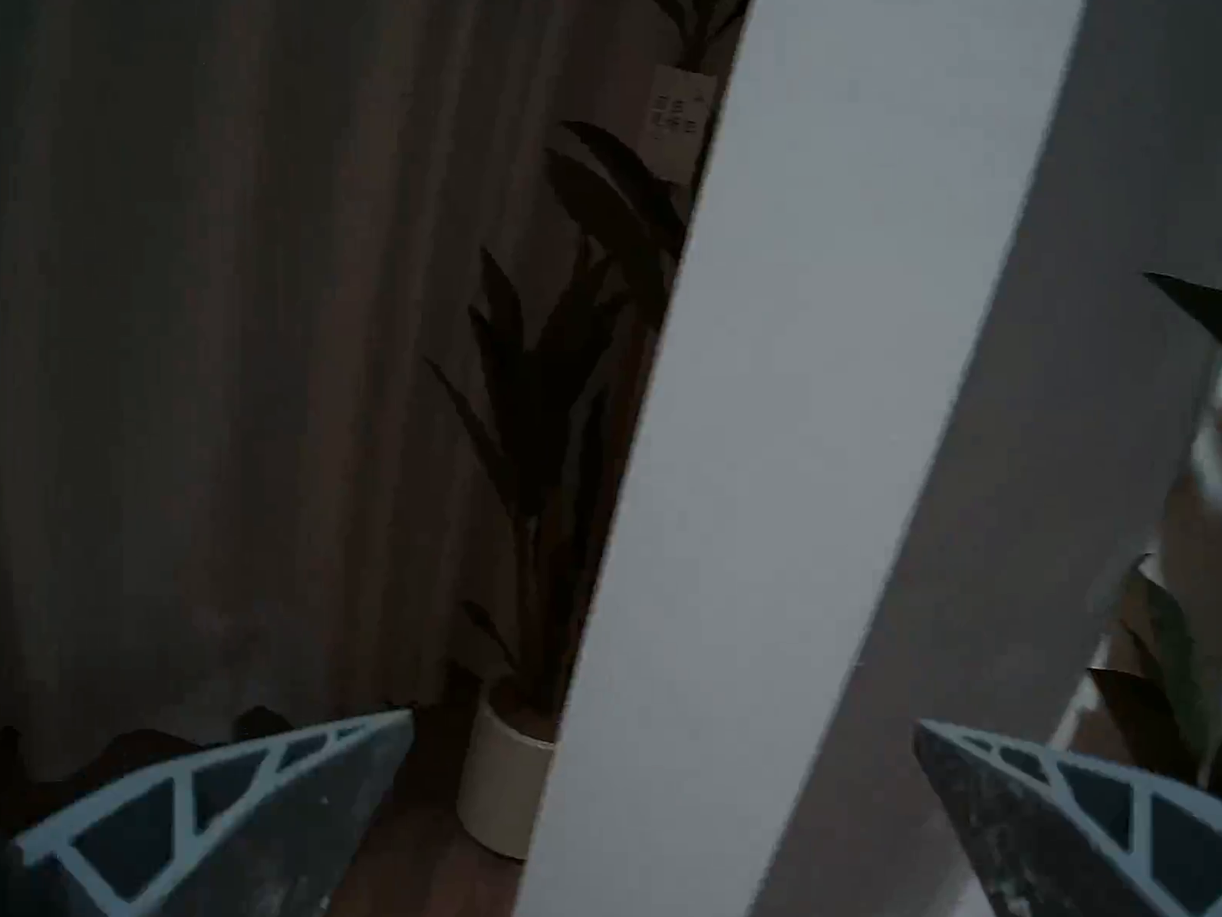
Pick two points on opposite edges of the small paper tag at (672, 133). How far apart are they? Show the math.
Physical size ≈ 12.7 cm
Edges: (661, 177), (688, 71)
Size in the image = √((688 - 661)² + (177 - 71)²) = 109 px
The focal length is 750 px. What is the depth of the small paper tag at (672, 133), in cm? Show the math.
Depth = focal length · physical size / size in the image = 750 · 12.7 / 109 = 87.4 cm
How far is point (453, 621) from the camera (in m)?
1.302
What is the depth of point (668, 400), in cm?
48.4
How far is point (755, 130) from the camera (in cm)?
42.7
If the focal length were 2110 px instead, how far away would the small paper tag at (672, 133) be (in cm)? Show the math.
Depth = focal length · physical size / size in the image = 2110 · 12.7 / 109 = 245.8 cm
